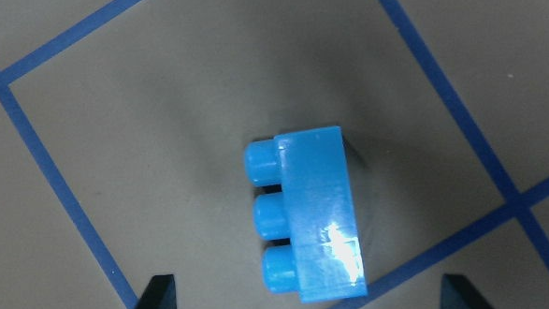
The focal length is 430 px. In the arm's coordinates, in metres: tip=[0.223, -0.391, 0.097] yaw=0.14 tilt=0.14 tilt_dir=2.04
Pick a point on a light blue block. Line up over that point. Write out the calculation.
Light blue block: at (313, 219)
Going straight down, the gripper lands at: (308, 238)
Offset right in the image ≈ 0.003 m
Offset up in the image ≈ 0.010 m
Image right, in the arm's axes = (cos(yaw), sin(yaw)) = (cos(0.14), sin(0.14)) = (0.990, 0.140)
Image up, in the arm's axes = (-sin(yaw), cos(yaw)) = (-0.140, 0.990)
Move = offset right * image right + offset up * image up = 0.003 * (0.990, 0.140) + 0.010 * (-0.140, 0.990) = (0.002, 0.010) m
Target = tip + move = (0.223, -0.391) + (0.002, 0.010) = (0.225, -0.381) m
Distance to move = sqrt(0.002^2 + 0.010^2) = 0.010 m
Lined up already (within 0.02 m)? 0.010 < 0.02, so yes
